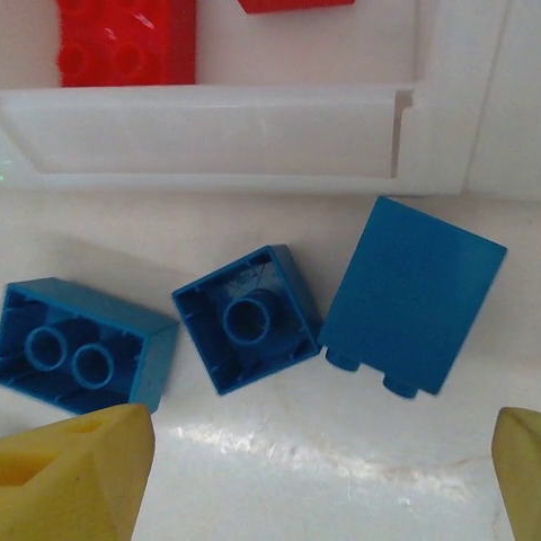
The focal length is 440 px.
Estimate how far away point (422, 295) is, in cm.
10.2
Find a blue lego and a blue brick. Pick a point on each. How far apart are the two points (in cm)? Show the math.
Blue lego: at (78, 348), depth: about 12.9 cm
Blue brick: at (250, 318), depth: about 12.6 cm
Difference across the image: about 5.2 cm
Depth difference = 12.9 - 12.6 = 0.3 cm
Distance = sqrt(difference across the image^2 + depth difference^2) = sqrt(5.2^2 + 0.3^2) = 5.2 cm
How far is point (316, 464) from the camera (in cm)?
14.3
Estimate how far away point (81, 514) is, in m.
0.069
